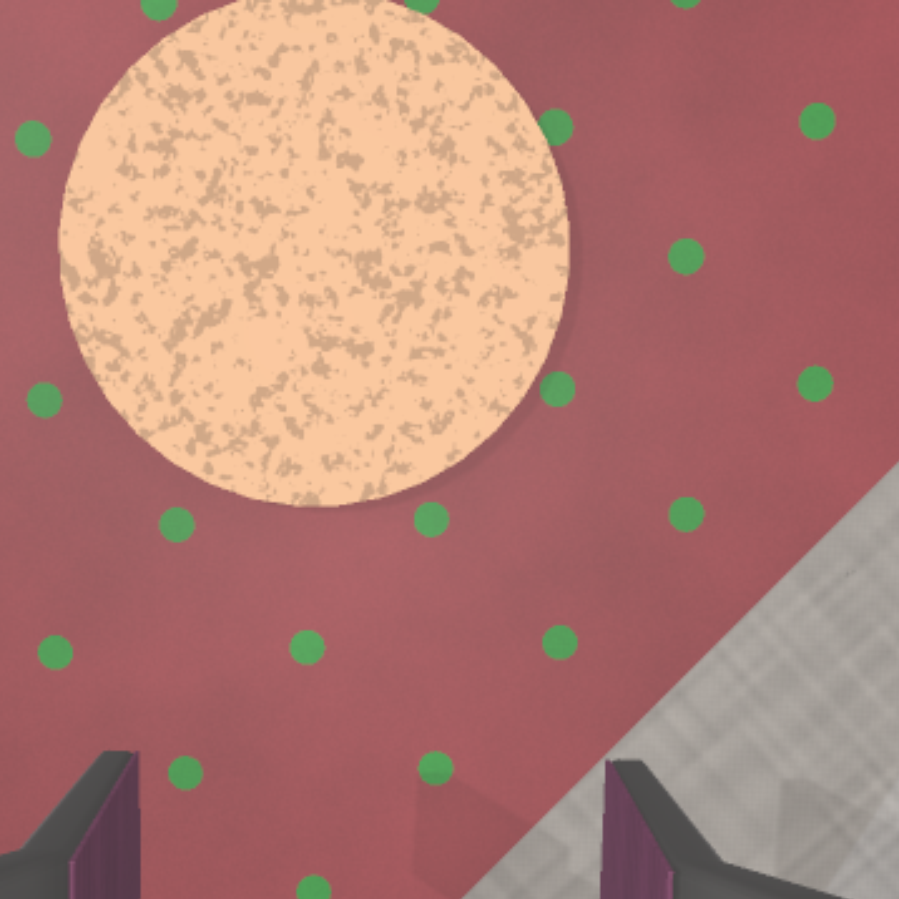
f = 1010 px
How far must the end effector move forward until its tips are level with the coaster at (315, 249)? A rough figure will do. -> Around 6 centimetres forward.
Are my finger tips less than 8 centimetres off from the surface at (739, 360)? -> no
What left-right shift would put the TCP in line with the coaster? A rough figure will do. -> It's 1 centimetre left.
